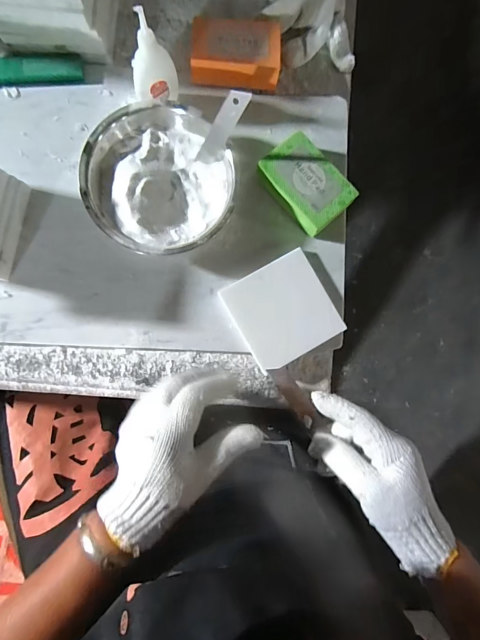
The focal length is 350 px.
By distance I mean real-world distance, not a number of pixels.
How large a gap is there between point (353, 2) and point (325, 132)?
0.594ft

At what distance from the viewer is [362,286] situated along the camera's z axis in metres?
1.24

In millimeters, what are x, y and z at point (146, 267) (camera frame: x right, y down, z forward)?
(-100, -56, 374)

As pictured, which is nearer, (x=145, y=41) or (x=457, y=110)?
(x=145, y=41)

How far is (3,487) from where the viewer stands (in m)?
0.45

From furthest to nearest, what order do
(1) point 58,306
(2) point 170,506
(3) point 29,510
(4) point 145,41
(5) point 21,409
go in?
(5) point 21,409
(3) point 29,510
(1) point 58,306
(4) point 145,41
(2) point 170,506

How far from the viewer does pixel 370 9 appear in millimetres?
1418

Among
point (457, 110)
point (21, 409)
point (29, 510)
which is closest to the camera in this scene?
point (29, 510)

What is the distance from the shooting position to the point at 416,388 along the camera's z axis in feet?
4.13

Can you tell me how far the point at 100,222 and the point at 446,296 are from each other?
51.69 inches

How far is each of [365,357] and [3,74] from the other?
1.16 m

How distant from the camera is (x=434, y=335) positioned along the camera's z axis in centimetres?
127.2

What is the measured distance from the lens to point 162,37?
0.40 m

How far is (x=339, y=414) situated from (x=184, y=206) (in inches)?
10.05

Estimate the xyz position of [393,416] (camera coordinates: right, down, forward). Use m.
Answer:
(0.524, 0.330, 1.197)

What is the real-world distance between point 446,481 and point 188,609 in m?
1.32

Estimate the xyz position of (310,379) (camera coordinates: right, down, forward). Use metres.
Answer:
(0.078, 0.067, 0.392)

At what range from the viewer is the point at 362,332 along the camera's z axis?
1.23 meters

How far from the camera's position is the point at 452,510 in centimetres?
117.0

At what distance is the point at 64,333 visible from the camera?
363 mm

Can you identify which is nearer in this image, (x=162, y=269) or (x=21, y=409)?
(x=162, y=269)

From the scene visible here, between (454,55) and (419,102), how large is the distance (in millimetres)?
161
